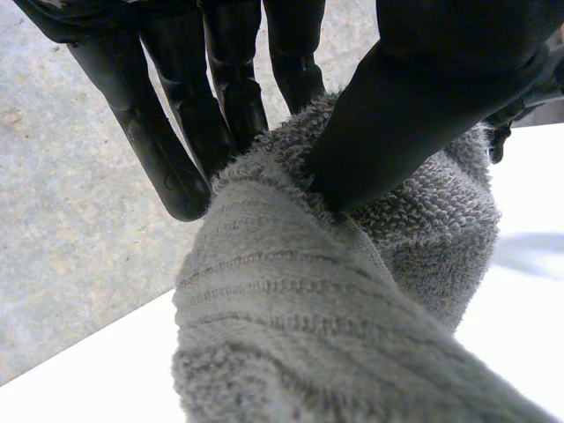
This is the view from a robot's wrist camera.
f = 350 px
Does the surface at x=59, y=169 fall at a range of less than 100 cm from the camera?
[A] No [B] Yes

B

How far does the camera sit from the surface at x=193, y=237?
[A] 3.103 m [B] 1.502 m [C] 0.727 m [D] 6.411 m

C

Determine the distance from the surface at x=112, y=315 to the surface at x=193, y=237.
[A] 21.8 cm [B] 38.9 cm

A

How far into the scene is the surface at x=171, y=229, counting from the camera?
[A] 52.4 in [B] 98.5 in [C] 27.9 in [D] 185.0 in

C

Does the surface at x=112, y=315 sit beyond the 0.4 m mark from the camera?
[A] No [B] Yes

B

